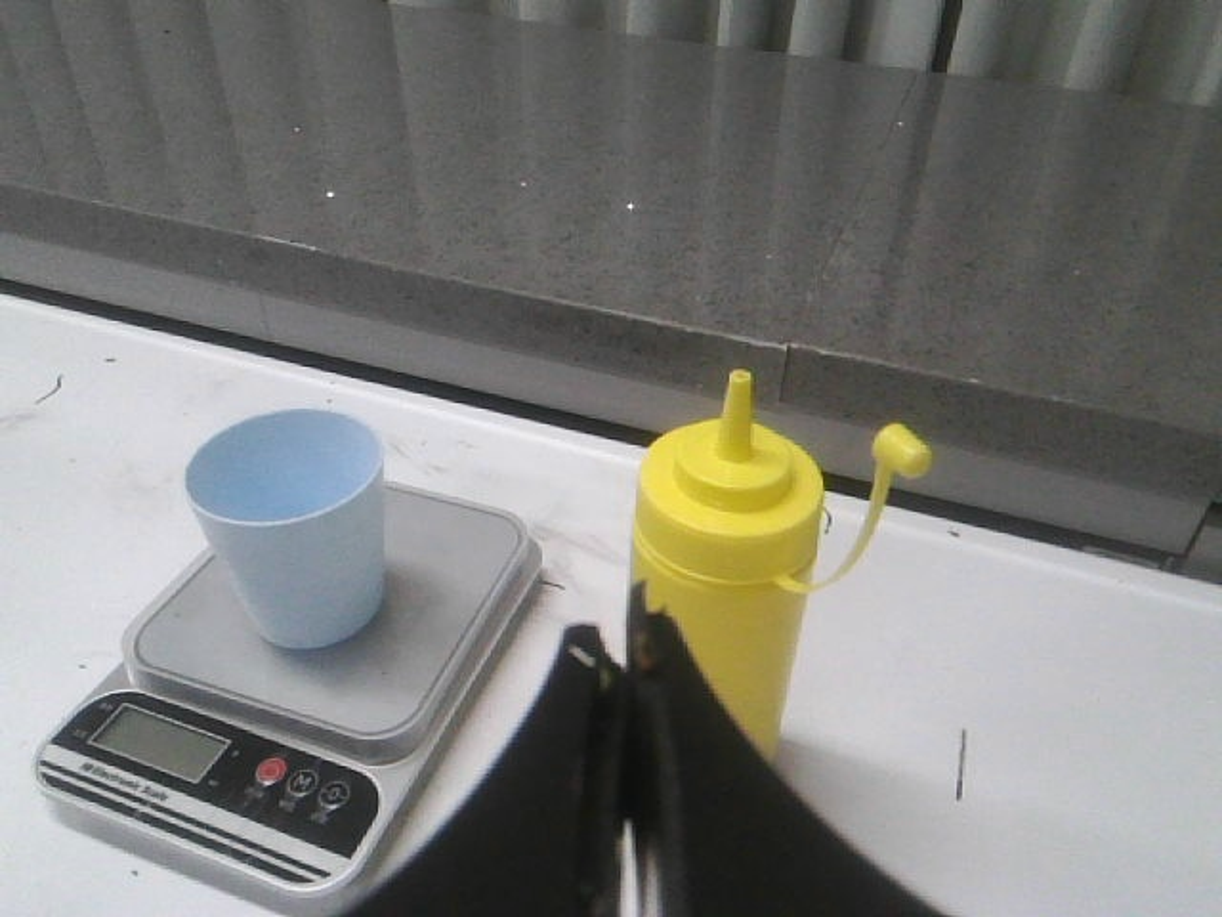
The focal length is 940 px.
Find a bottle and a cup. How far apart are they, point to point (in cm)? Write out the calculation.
Bottle: at (728, 574), depth ≈ 29.8 cm
Cup: at (291, 526), depth ≈ 34.3 cm
Offset across the image ≈ 15.4 cm
Depth offset = 34.3 − 29.8 = 4.5 cm
Straight-line distance = √(offset across the image² + depth offset²) = √(15.4² + 4.5²) = 16.0 cm
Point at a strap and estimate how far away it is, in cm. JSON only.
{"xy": [883, 478], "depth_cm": 24.1}
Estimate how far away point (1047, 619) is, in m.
0.48
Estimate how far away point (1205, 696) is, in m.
0.45
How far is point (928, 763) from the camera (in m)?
0.41
